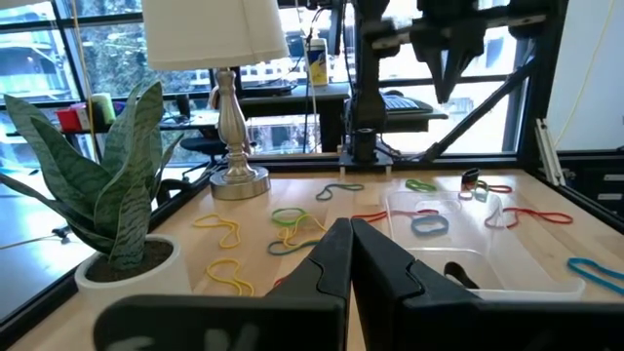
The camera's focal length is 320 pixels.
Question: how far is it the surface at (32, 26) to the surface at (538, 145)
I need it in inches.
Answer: Approx. 151.4 inches.

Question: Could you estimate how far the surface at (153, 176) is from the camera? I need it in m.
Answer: Approx. 0.294 metres.

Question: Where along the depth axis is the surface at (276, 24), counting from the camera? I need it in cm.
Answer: Approx. 54.9 centimetres.

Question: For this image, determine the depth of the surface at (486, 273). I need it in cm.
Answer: Approx. 37.2 centimetres.

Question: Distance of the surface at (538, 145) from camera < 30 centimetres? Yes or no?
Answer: No.

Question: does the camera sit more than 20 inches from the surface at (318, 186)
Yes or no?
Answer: Yes.

